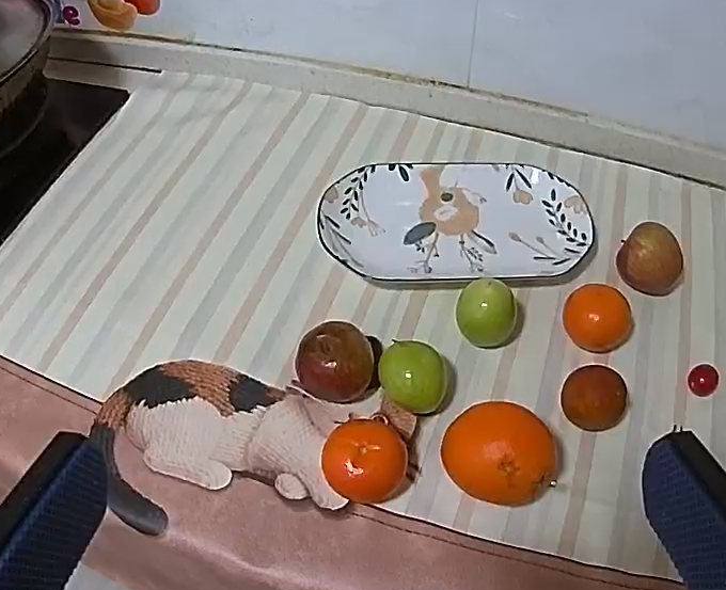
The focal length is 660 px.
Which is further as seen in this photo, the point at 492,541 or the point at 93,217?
the point at 93,217

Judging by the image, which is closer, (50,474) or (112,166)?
(50,474)

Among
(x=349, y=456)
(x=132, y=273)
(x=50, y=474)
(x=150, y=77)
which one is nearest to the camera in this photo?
(x=50, y=474)

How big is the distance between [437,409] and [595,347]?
0.152 m

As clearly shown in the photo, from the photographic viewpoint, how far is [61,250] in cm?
64.6

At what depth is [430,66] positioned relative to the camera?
73.2cm

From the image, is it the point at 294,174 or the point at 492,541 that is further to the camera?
the point at 294,174

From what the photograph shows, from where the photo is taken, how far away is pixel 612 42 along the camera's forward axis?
62.8 cm

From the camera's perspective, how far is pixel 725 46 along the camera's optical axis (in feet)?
1.895

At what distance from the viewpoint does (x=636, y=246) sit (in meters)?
0.579

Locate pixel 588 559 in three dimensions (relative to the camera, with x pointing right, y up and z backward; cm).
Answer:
(17.2, -20.7, -45.6)

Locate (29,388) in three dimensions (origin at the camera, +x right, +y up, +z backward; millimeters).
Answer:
(-307, -91, -546)

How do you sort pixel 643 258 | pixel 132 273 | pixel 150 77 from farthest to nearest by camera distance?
pixel 150 77 → pixel 132 273 → pixel 643 258

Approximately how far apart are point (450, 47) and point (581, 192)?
22.2cm

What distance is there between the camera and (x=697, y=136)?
0.676 meters

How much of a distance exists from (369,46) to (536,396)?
17.61 inches

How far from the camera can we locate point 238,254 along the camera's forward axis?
644 millimetres

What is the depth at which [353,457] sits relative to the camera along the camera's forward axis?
18.51 inches

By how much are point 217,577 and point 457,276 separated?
33.9 centimetres

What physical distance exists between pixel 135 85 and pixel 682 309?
731 millimetres

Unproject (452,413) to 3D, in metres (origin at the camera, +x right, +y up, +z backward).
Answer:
(0.074, -0.099, -0.538)

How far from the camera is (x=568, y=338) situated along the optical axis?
1.909 ft

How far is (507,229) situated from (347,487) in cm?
31.8
